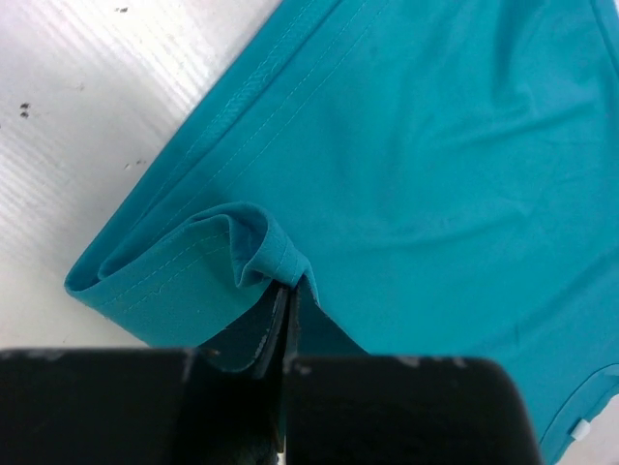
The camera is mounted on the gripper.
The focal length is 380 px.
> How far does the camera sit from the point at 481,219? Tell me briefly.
Around 26.0 centimeters.
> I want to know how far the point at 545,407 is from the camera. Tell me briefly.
It's about 40.3 centimeters away.
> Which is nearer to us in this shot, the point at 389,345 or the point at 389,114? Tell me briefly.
The point at 389,114 is closer to the camera.
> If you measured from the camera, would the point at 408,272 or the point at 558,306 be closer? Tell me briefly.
The point at 408,272 is nearer the lens.
